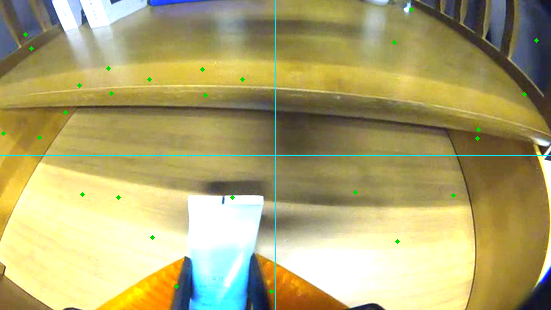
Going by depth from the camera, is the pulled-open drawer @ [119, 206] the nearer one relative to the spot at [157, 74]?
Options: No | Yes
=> No
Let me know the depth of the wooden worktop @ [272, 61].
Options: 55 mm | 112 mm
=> 112 mm
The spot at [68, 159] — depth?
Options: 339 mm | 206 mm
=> 206 mm
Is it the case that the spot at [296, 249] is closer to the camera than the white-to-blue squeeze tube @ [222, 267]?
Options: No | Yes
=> No
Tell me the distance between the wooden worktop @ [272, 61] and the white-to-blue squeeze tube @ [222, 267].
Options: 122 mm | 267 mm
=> 122 mm
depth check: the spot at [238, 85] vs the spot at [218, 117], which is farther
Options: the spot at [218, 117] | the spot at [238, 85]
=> the spot at [218, 117]
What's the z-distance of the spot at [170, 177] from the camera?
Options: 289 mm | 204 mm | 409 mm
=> 204 mm
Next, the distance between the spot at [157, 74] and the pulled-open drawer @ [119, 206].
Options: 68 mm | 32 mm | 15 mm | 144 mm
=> 144 mm
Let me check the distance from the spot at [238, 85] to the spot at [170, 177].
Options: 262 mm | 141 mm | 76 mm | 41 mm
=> 141 mm
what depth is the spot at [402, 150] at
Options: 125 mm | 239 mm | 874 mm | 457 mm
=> 239 mm
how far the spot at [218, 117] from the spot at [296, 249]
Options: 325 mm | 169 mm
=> 169 mm
